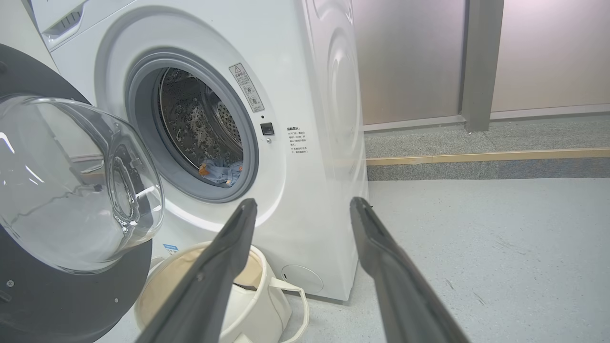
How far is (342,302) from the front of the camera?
608 mm

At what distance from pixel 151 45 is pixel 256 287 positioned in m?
0.58

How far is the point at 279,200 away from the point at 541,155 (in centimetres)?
101.7

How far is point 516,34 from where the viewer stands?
941 millimetres

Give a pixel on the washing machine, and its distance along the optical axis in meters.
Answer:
[324,142], 0.425 meters

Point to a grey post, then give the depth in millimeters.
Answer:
(478, 62), 971 millimeters

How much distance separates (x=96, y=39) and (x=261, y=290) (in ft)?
1.98

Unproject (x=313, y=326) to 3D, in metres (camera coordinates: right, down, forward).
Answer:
(0.024, 0.386, 0.569)

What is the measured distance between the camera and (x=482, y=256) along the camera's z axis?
0.63m

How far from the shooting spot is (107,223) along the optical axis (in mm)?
394

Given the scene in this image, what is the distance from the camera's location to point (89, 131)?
386 mm

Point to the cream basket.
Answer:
[257, 309]

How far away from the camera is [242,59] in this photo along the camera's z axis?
1.233ft

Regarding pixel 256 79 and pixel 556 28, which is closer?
pixel 256 79

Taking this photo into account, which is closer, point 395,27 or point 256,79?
point 256,79

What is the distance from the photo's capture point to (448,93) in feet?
3.70

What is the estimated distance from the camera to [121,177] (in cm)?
42.7

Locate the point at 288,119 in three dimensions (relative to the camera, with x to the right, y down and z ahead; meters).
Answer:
(-0.025, -0.085, 0.393)

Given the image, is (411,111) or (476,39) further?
(411,111)

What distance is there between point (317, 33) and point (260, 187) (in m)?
0.32
